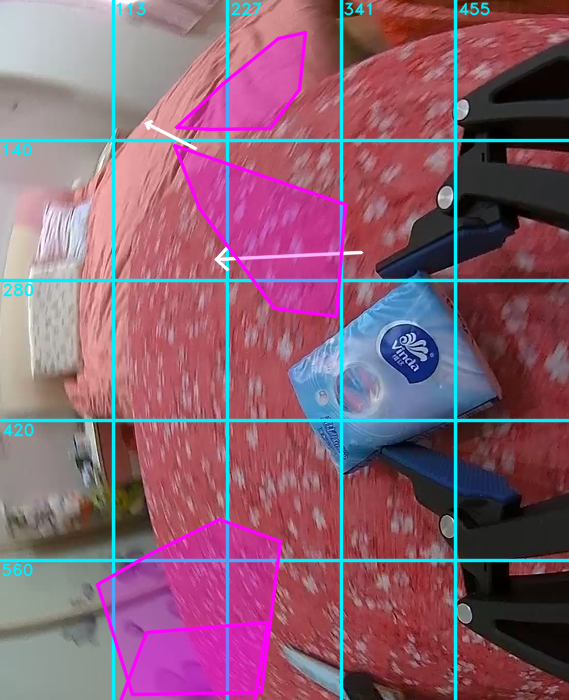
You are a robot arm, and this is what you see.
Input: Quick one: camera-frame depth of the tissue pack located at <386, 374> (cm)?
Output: Around 9.5 centimeters.
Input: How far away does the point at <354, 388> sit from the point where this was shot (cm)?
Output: Around 10.2 centimeters.
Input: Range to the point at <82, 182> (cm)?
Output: Around 175.3 centimeters.
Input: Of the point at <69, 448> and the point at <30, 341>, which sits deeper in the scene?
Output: The point at <69, 448>.
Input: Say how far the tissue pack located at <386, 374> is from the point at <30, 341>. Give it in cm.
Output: Around 199.7 centimeters.
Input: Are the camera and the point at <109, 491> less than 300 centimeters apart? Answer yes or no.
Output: Yes.
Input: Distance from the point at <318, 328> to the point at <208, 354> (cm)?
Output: Around 9.7 centimeters.
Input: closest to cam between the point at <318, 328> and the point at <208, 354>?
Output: The point at <318, 328>.
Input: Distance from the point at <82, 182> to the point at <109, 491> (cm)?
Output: Around 211.2 centimeters.
